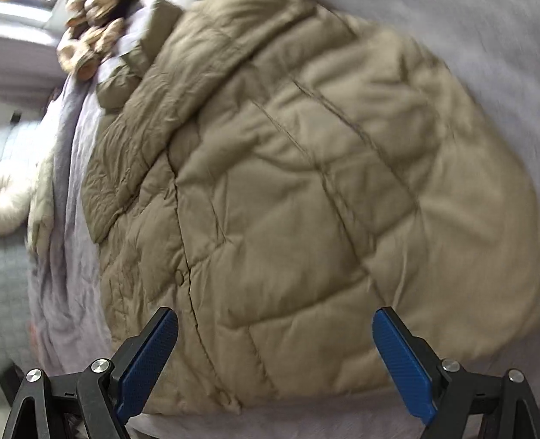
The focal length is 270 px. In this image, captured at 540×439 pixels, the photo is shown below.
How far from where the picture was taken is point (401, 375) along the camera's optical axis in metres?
0.07

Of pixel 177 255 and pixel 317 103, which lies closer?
pixel 317 103

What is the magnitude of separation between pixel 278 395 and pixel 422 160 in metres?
0.18

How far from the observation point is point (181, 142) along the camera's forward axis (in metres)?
0.28

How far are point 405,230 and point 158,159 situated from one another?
285 mm

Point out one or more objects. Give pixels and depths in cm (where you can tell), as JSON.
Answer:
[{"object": "bedspread", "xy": [517, 52]}, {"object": "coat", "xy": [303, 203], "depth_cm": 17.1}]

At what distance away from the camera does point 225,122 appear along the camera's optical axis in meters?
0.23

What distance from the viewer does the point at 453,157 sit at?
0.12 meters

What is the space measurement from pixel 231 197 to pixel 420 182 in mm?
139

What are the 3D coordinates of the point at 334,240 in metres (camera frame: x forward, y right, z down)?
(0.156, 0.039, 0.012)

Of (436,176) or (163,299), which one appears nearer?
(436,176)

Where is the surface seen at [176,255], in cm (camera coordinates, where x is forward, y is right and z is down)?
(24.2, -9.0, 3.3)

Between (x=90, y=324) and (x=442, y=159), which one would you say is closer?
(x=442, y=159)

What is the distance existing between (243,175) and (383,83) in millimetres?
125

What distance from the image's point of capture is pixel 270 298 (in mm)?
172

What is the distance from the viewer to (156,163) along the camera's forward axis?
0.31 meters

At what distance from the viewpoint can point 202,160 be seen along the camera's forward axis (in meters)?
0.23

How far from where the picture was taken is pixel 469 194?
11.6cm
